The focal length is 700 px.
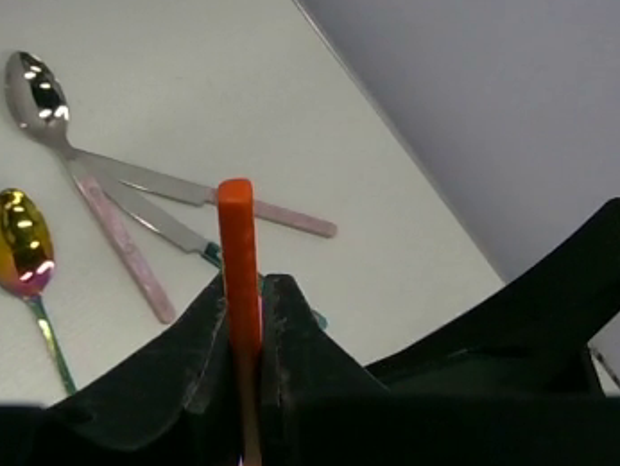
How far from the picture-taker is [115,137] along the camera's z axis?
509 mm

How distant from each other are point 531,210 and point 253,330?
25.34 inches

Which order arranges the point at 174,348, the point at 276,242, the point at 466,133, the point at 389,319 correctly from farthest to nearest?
the point at 466,133
the point at 389,319
the point at 276,242
the point at 174,348

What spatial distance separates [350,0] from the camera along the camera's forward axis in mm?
705

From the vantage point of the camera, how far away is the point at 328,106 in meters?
0.655

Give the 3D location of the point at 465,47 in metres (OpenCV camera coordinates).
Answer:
(0.147, -0.176, 0.663)

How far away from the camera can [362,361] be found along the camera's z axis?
0.564 m

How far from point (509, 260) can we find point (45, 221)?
47.9cm

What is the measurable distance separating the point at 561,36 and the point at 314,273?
0.977 feet

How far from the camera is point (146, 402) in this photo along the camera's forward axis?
80 millimetres

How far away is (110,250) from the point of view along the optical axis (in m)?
0.476

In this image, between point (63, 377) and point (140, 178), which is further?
point (140, 178)

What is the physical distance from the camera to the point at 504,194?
0.721 m

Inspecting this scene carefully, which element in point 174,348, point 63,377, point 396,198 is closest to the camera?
point 174,348

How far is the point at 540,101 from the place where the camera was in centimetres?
65.0

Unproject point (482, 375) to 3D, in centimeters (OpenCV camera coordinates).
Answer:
(5.0, 4.2, 20.8)

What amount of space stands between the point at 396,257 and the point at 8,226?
0.342 m

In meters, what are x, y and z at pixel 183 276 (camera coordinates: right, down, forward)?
(-0.091, 0.031, 0.502)

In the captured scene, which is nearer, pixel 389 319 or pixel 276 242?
pixel 276 242

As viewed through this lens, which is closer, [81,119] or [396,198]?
[81,119]

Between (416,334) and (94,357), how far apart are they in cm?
28.8

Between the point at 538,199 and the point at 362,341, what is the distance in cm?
25.3

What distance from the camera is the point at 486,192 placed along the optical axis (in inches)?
28.81
